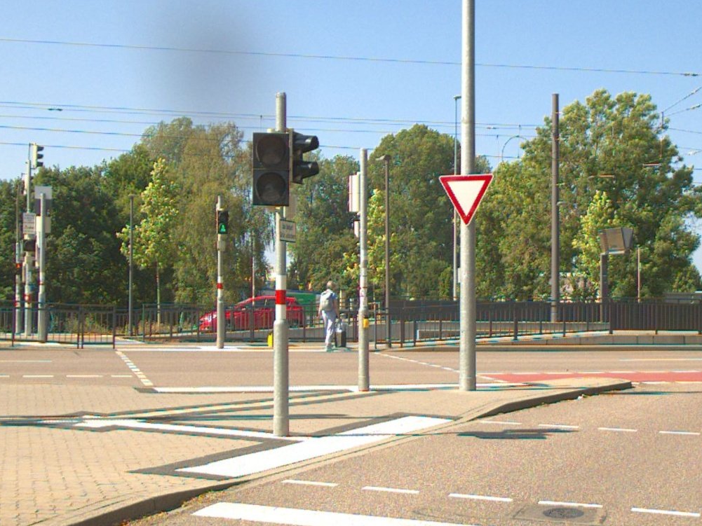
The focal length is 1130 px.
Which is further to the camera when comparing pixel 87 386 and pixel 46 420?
pixel 87 386

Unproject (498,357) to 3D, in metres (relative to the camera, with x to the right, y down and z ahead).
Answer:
(3.28, 2.01, 24.98)

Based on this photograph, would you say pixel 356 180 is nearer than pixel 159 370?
Yes

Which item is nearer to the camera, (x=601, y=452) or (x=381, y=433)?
(x=601, y=452)

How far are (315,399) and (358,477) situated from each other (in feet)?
21.3

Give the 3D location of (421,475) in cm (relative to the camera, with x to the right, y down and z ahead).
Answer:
(60, 171, 949)

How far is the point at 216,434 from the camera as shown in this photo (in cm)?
1206

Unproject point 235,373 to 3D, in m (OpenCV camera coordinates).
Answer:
(-2.03, 1.85, 19.97)

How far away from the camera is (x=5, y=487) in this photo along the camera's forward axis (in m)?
8.23

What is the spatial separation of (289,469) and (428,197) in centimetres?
805

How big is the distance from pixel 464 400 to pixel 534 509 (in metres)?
7.05

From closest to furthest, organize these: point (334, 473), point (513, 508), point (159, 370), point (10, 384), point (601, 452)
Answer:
1. point (513, 508)
2. point (334, 473)
3. point (601, 452)
4. point (10, 384)
5. point (159, 370)

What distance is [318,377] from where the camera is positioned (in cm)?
1942

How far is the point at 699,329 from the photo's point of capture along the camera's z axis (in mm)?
31279

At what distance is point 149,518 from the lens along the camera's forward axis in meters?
7.62

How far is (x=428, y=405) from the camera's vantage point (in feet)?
49.2

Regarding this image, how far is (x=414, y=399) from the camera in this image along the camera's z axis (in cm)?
1577

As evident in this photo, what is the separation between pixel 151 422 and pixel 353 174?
5.77m

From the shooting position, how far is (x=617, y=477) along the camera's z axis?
9437 millimetres

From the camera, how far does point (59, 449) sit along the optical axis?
10866mm

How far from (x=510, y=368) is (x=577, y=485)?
502 inches

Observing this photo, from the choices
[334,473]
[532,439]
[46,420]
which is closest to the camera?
[334,473]

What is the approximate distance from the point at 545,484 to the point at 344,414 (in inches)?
203
